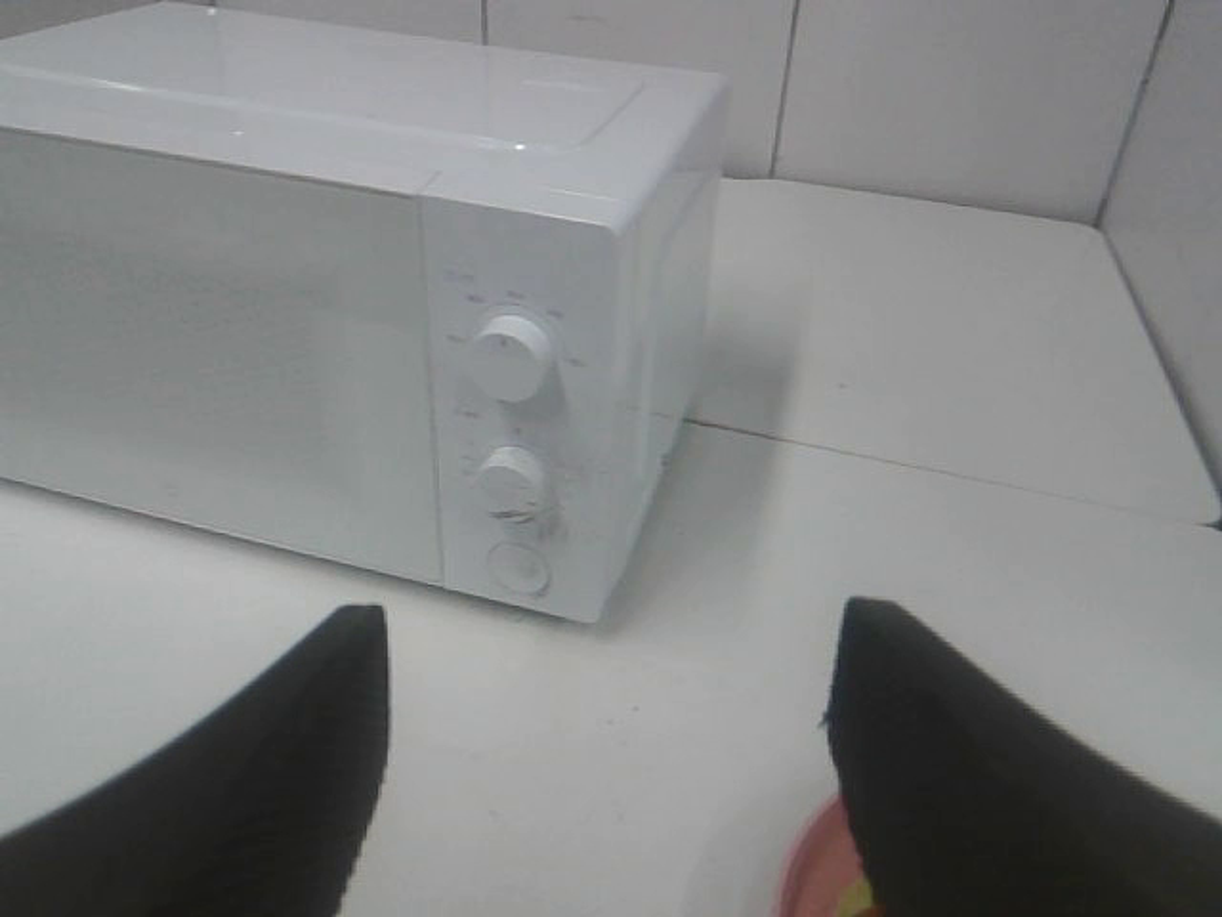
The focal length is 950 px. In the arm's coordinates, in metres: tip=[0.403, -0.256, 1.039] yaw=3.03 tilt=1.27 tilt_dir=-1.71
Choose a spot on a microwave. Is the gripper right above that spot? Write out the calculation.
Microwave: pixel (304, 323)
Spot straight below the gripper: below the picture
Offset right in the picture ≈ -0.133 m
Offset up in the picture ≈ 0.334 m
Picture right, in the arm's axes = (cos(yaw), sin(yaw)) = (cos(3.03), sin(3.03)) = (-0.994, 0.111)
Picture up, in the arm's axes = (-sin(yaw), cos(yaw)) = (-0.111, -0.994)
Move = offset right × picture right + offset up × picture up = -0.133 × (-0.994, 0.111) + 0.334 × (-0.111, -0.994) = (0.095, -0.347) m
Goal = tip + move = (0.403, -0.256) + (0.095, -0.347) = (0.498, -0.603) m
Distance to move = √(0.095² + (-0.347)²) = 0.360 m
Lined up (within 0.02 m)? 0.360 ≥ 0.02, so no
